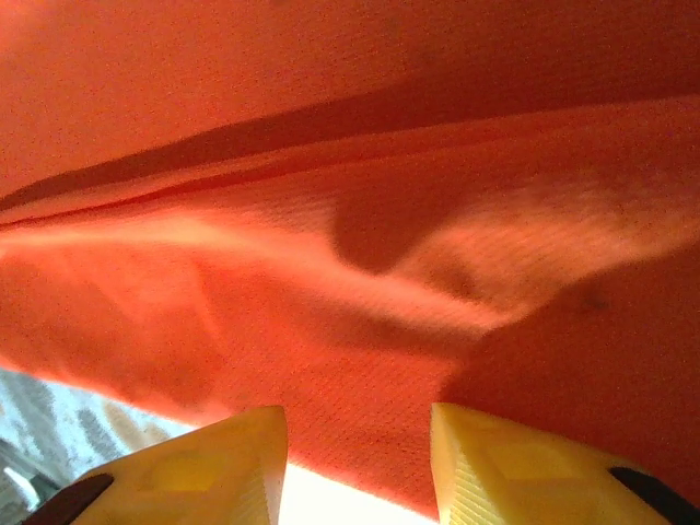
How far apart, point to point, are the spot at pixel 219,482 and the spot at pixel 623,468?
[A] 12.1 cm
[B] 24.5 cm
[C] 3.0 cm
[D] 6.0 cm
D
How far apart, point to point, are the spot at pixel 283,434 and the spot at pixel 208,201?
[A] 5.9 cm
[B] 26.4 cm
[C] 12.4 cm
A
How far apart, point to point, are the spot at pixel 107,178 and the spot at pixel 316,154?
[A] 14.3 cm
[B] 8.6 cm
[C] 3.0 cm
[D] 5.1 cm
B
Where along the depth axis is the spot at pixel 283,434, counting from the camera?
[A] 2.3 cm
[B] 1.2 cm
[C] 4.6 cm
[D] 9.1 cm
D
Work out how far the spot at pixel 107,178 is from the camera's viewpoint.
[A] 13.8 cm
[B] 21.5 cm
A
